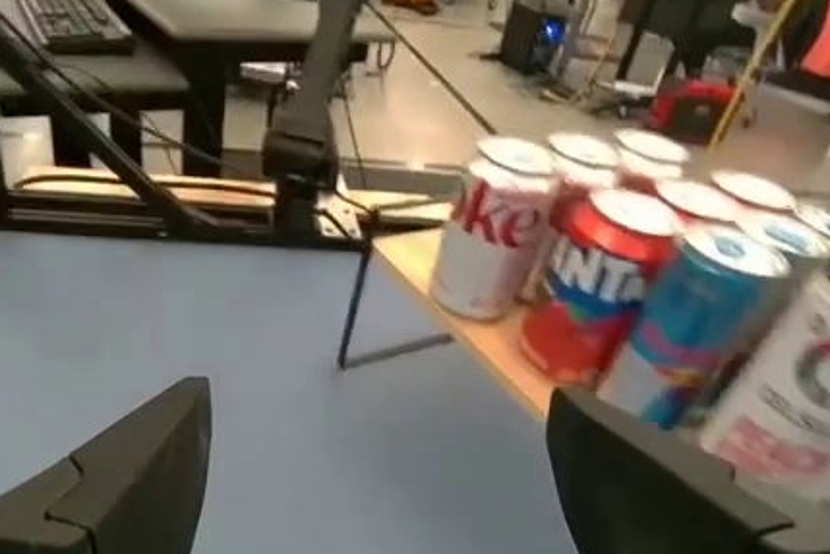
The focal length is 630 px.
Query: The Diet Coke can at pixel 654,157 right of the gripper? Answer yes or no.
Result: Yes
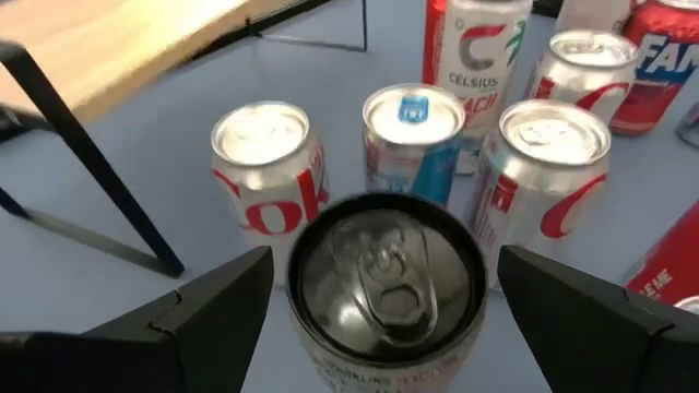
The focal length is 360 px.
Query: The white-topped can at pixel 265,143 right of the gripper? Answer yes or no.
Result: No
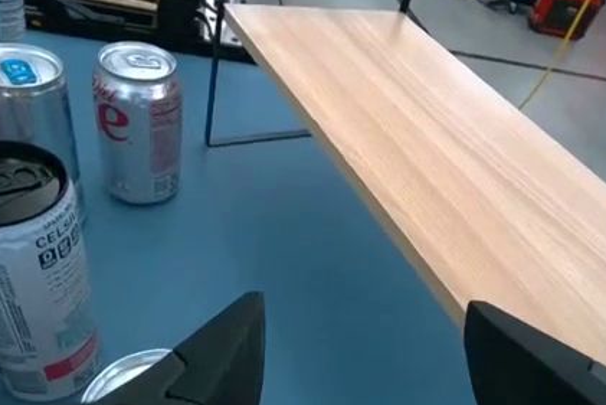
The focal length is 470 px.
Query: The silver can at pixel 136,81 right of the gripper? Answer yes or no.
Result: No
